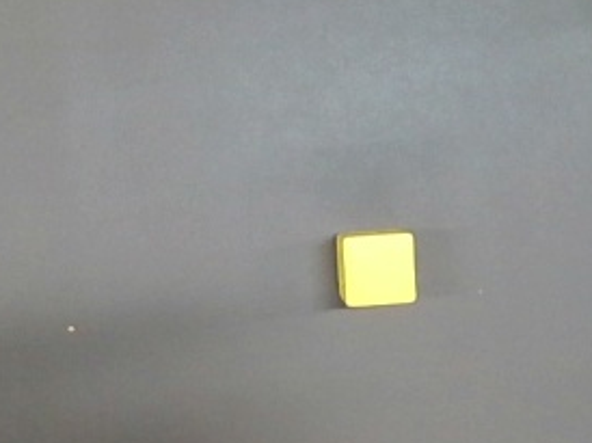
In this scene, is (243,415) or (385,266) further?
(243,415)

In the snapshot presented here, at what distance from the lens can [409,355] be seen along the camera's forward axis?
0.644 m

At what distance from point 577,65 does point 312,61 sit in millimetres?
194

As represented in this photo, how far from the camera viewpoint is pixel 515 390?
0.649 meters

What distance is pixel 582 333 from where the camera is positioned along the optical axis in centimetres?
65.0

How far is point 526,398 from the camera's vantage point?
65.0cm

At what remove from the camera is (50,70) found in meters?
0.620

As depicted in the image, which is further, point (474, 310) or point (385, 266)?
point (474, 310)

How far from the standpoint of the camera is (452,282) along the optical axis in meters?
0.643

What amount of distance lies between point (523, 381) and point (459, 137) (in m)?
0.195

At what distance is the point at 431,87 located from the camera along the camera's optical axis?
0.635 metres

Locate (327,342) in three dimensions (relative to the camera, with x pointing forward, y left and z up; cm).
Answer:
(64.0, -2.4, -9.4)

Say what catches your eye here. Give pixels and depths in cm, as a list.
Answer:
- block (379,271): 58.9 cm

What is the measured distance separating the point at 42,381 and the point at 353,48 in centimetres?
34.2

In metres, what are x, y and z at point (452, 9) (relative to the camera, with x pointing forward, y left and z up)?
(0.633, -0.112, 0.150)

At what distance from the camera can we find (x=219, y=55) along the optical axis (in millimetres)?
626

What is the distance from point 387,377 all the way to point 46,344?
10.43 inches
